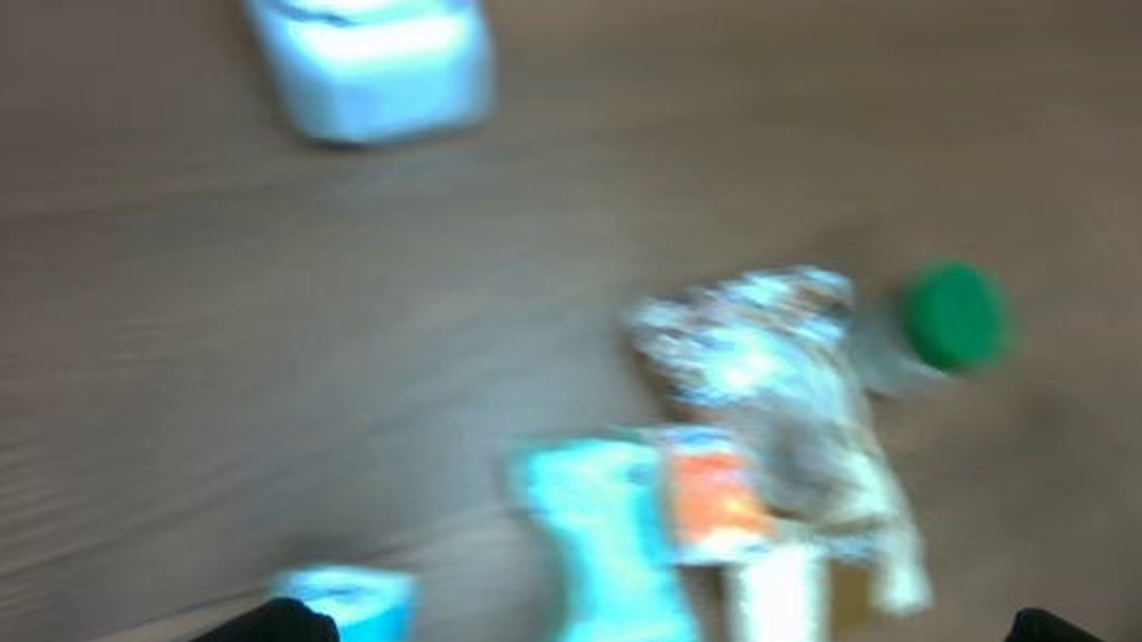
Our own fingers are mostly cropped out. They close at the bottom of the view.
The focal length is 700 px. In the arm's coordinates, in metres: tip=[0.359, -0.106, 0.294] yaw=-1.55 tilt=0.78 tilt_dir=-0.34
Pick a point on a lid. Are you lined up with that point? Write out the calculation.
Lid: pixel (951, 311)
Spot straight below the gripper: (477, 592)
Gap right in the picture ~ 0.250 m
Gap up in the picture ~ 0.160 m
Picture right, in the arm's axes = (cos(yaw), sin(yaw)) = (cos(-1.55), sin(-1.55)) = (0.021, -1.000)
Picture up, in the arm's axes = (-sin(yaw), cos(yaw)) = (1.000, 0.021)
Move = gap right * picture right + gap up * picture up = 0.250 * (0.021, -1.000) + 0.160 * (1.000, 0.021) = (0.165, -0.247) m
New position = tip + move = (0.359, -0.106) + (0.165, -0.247) = (0.524, -0.353) m
Distance to move = sqrt(0.165**2 + (-0.247)**2) = 0.297 m
Lined up (within 0.02 m)? 0.297 >= 0.02, so no
